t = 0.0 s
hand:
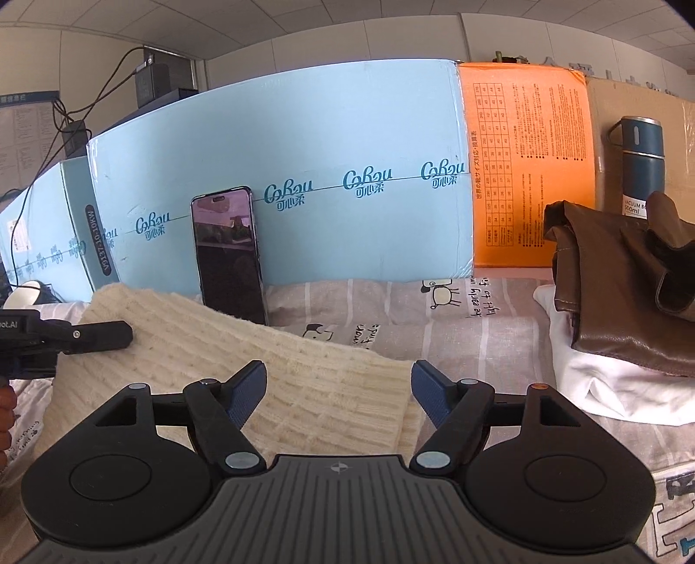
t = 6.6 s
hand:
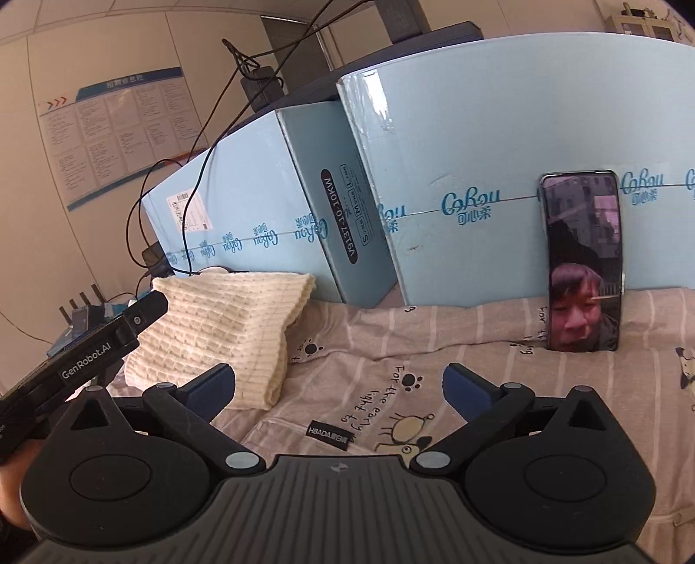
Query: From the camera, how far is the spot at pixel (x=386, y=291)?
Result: 45.5 centimeters, roughly.
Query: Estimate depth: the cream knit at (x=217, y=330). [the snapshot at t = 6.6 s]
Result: 38.0 centimeters, roughly.
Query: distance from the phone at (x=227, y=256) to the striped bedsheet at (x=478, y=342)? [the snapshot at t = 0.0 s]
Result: Around 25.9 centimeters.
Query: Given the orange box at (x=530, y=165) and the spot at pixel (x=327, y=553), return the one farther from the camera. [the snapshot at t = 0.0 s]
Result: The orange box at (x=530, y=165), it's more distant.
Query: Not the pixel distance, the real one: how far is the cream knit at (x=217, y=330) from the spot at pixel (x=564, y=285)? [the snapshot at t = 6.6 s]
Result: Straight line: 37.5 centimeters.
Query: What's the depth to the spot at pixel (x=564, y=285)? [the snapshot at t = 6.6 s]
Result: 22.4 centimeters from the camera.
